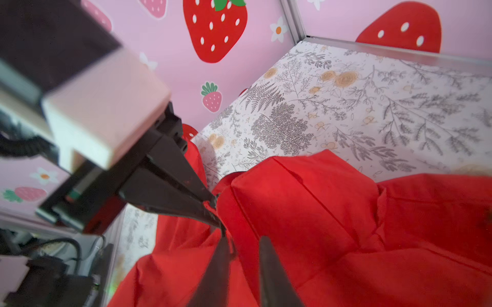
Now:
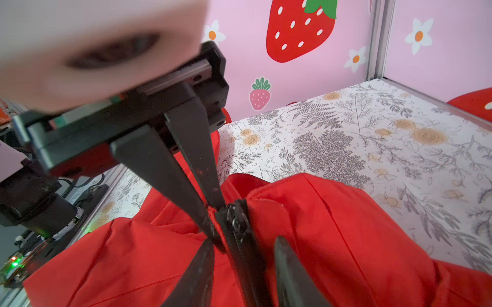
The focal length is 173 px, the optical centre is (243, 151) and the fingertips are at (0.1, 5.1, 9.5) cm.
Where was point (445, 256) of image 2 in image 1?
[369, 169]
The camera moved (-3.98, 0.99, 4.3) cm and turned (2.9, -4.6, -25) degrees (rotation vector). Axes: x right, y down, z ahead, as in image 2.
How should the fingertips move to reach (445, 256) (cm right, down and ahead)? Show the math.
Match in image 1: (369, 169)
Lens distortion: small
Without the rotation = (369, 169) rotated by (-2.9, 4.6, 25) degrees = (370, 238)
Disparity in x = 370 - 445 = -75 px
Pixels from centre = 370 - 243 = 127 px
Depth = (focal length * move right - pixels from centre * move ahead) / disparity = (173 * (-3.98) - 127 * 4.3) / (-75) = (-688.54 - 546.1) / (-75) = -1234.64 / (-75) = 16.5 cm
Right of the camera ≈ 19.4 cm
Down from the camera ≈ 9.5 cm
Offset = (right, down, depth) - fingertips = (19.4, 9.5, 16.5) - (0.1, 5.1, 9.5) = (19.3, 4.4, 7.0) cm
Would closing now pinch that exact spot? no
